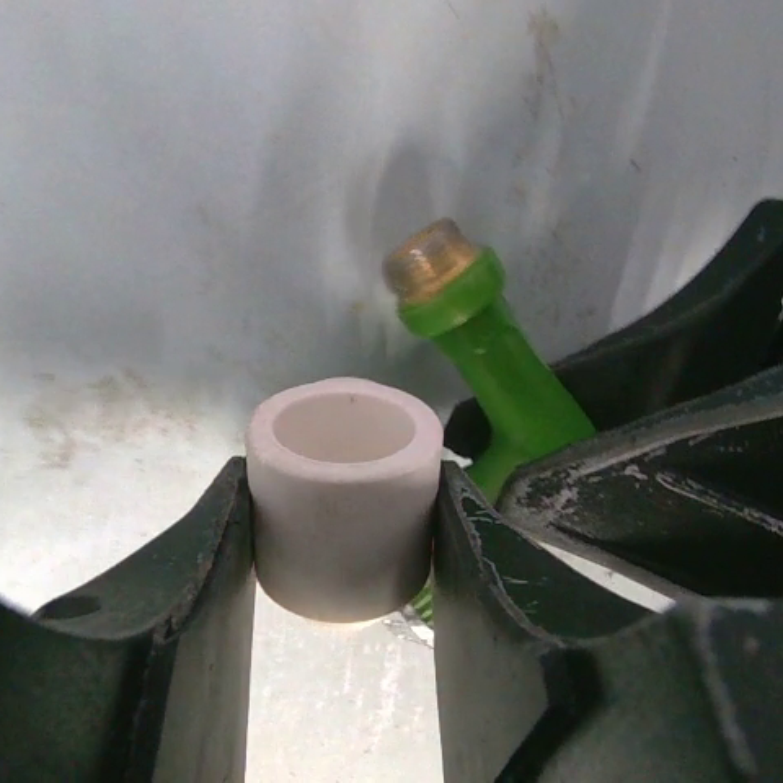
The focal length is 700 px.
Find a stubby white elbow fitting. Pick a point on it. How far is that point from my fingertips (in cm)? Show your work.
Where the fingertips would meet: at (349, 477), depth: about 14.9 cm
Stubby white elbow fitting: at (343, 436), depth: about 12.9 cm
Ahead = object depth - fingertip depth = 12.9 - 14.9 = -2.0 cm
Right of the fingertips: about -0.1 cm
Down from the fingertips: about -1.0 cm
Distance = sqrt(ahead^2 + right^2 + down^2) = sqrt((-2.0)^2 + (-0.1)^2 + (-1.0)^2) = 2.2 cm
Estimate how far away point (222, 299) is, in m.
0.153
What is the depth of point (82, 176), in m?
0.131
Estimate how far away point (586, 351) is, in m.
0.192
